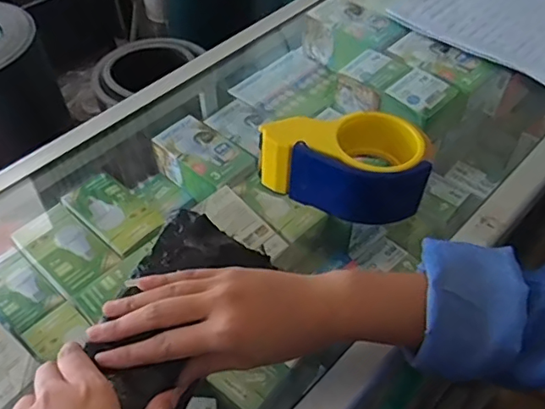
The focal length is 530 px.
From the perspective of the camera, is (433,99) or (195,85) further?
(195,85)

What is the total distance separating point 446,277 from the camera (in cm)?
33.8

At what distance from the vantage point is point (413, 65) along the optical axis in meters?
0.636

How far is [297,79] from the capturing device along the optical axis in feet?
2.381

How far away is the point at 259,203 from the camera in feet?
1.889

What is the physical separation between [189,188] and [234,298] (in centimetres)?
34.7

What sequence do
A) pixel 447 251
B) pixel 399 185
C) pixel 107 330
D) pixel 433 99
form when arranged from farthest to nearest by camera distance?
pixel 433 99 → pixel 399 185 → pixel 447 251 → pixel 107 330

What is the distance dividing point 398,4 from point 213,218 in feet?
1.319

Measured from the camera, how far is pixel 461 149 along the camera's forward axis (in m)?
0.798

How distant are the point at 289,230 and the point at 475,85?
276 millimetres

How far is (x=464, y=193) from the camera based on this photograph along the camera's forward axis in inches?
26.20

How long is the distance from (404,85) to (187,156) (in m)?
0.263

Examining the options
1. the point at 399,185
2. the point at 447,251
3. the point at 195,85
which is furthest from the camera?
the point at 195,85

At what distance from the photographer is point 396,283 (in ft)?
1.131

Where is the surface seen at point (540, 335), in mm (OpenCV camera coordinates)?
(170, 84, 335)

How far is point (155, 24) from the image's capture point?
166.2 cm

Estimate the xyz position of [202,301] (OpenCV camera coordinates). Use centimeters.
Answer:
(-4.2, 5.8, 31.3)

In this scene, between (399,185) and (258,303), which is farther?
(399,185)

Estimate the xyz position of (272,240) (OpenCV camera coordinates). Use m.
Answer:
(-0.001, 0.038, 0.549)

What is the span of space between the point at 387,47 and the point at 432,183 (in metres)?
0.176

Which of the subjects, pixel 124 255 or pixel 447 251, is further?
pixel 124 255

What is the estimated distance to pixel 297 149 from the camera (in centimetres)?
44.1

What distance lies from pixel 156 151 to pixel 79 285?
208 mm
